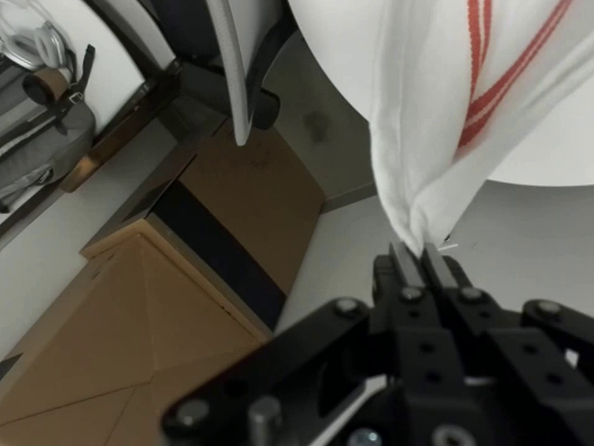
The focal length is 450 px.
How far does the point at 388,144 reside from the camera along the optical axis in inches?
6.89

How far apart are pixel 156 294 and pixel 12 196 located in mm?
497

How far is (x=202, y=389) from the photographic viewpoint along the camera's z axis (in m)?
0.093

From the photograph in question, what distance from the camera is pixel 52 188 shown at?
135.8 centimetres

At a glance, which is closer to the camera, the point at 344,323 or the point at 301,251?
the point at 344,323

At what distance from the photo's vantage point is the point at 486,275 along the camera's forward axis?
116.0 cm

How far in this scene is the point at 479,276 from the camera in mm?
1169

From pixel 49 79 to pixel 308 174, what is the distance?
991 millimetres

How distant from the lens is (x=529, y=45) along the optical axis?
15.2cm

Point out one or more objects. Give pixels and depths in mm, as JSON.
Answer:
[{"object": "towel", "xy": [421, 123], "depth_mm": 171}]

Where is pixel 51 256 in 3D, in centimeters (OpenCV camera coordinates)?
(-72.1, 10.0, 139.3)

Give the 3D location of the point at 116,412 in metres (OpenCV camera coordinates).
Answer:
(-0.414, 0.436, 1.074)

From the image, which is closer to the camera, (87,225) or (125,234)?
(125,234)

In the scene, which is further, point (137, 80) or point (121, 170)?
point (121, 170)

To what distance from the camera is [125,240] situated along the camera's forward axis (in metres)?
1.299

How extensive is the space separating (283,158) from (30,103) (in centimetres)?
85.9

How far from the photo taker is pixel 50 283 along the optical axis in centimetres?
136.5

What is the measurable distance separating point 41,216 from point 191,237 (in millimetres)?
466
